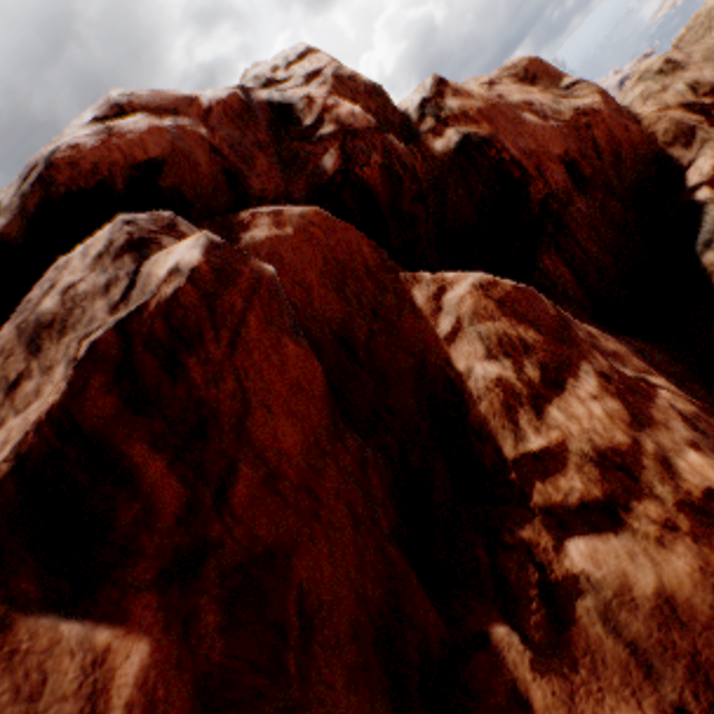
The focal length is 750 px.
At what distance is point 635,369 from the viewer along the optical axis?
11096 mm

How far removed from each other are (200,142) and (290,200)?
76.3 inches

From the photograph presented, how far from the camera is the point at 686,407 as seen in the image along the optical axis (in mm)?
10167

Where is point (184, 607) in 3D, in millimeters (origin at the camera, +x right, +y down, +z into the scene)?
(-1256, 1856, 5821)

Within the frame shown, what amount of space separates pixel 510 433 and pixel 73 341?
491 cm

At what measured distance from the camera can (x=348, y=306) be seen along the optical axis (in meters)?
10.8

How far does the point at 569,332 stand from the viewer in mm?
11136

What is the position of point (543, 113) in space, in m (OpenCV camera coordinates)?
(4.77, -6.18, 18.47)

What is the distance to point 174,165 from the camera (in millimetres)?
11520

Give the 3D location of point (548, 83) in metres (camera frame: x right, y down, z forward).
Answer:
(5.74, -8.16, 21.65)

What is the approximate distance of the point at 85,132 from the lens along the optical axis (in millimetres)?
11423

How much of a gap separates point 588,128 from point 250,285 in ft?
41.8

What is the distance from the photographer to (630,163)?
18.3 meters

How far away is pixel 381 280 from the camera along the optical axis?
458 inches

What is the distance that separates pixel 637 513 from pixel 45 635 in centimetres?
571

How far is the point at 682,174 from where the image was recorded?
1743cm

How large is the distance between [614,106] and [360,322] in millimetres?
13277

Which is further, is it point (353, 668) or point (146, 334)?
point (146, 334)

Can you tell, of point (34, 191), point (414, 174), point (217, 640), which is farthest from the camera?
point (414, 174)

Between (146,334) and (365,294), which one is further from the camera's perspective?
(365,294)

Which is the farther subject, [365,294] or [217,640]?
[365,294]

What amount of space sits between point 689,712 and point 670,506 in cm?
228

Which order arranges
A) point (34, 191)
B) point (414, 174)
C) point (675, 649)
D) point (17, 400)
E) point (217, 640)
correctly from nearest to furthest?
point (217, 640), point (675, 649), point (17, 400), point (34, 191), point (414, 174)
